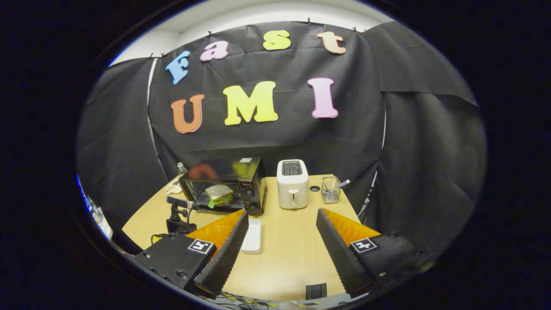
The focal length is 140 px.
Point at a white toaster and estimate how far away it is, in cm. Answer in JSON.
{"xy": [291, 168], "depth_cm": 58.0}
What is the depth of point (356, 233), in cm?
8.0
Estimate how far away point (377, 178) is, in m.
0.853
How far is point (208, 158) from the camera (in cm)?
92.0
